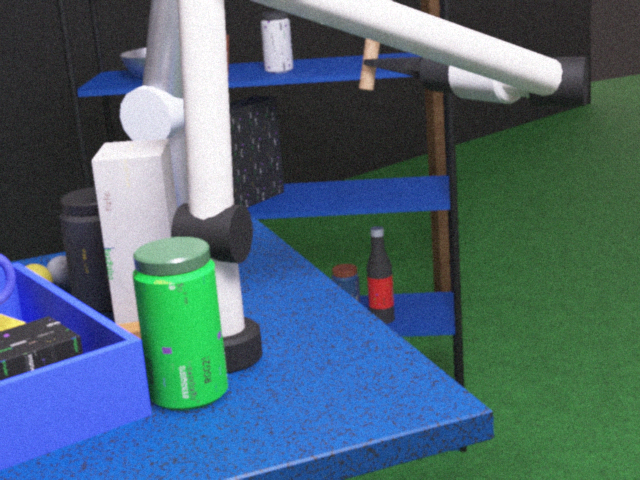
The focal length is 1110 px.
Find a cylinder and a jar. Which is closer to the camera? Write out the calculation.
Cylinder: pixel (369, 70), depth ≈ 153.1 cm
Jar: pixel (179, 323), depth ≈ 99.2 cm
Depths: 99.2 < 153.1
Closer: jar
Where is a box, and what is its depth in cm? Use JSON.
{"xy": [132, 210], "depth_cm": 116.0}
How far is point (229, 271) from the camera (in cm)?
107.9
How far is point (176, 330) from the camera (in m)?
0.994
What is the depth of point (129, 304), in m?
1.194
